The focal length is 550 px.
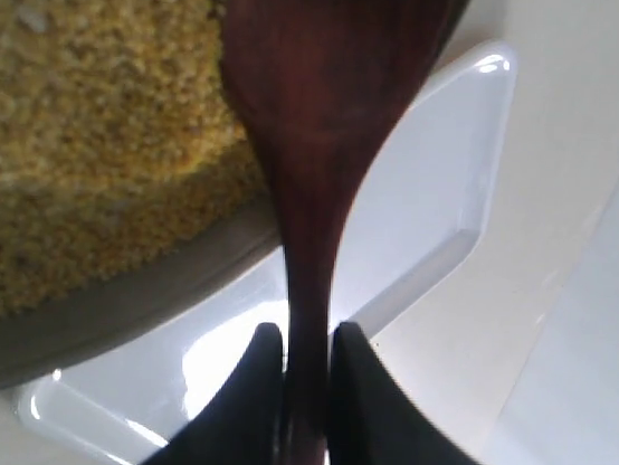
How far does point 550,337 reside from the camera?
2.769 feet

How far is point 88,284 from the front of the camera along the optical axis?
0.365ft

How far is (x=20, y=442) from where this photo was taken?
0.726 ft

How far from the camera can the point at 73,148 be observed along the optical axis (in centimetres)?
8.8

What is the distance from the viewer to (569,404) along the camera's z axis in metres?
0.905

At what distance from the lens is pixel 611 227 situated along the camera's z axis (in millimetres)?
628

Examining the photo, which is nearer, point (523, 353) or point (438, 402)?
point (438, 402)

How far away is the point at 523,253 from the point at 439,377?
182 mm

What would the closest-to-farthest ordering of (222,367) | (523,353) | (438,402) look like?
(222,367) < (438,402) < (523,353)

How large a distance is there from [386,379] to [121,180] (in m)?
0.056

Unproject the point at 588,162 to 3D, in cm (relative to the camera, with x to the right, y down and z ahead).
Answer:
(24.5, -6.1, 48.6)

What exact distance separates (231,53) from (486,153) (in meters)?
0.258

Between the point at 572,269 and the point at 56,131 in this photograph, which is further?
the point at 572,269

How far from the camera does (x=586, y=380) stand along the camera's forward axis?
2.744 ft

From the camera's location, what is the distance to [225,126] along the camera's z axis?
104 mm

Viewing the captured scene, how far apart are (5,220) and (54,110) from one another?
20 mm

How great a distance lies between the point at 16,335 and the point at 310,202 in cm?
5.9

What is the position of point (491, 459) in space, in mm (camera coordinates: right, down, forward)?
(411, 515, 1269)

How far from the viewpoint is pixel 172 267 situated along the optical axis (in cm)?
11.9

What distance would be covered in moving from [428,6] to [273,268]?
181mm

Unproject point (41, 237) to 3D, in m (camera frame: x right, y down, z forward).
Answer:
(-0.046, 0.001, 0.095)

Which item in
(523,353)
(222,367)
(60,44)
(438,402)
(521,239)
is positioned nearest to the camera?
(60,44)

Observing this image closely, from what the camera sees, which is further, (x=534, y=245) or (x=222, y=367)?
(x=534, y=245)
